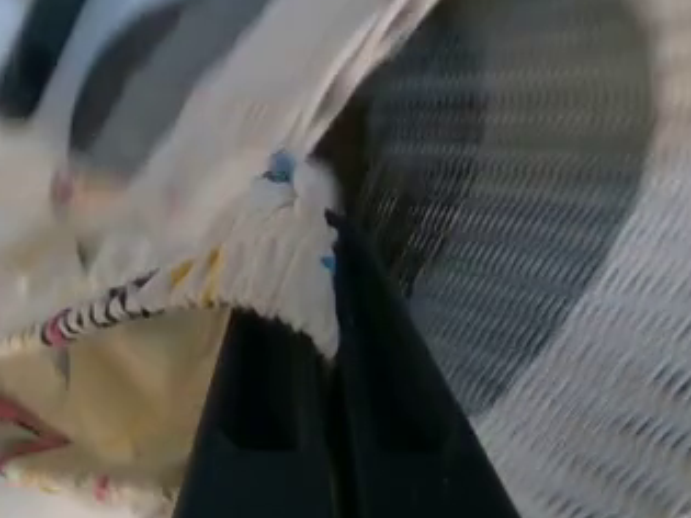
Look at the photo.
sensor-to-point at (630, 490) distance: 17 inches
distance camera to the point at (459, 251): 27 inches
sensor-to-point at (363, 203) distance: 31 inches
closer to camera (the point at (630, 198) vs the point at (689, 499)): the point at (689, 499)
direct distance the point at (630, 490)–the point at (459, 251): 12 inches
measured distance the point at (689, 499) to the point at (630, 198): 11 inches
spatial distance the point at (384, 108) to the point at (363, 203): 5 inches
which nearer the point at (384, 108) or the point at (599, 240): the point at (599, 240)
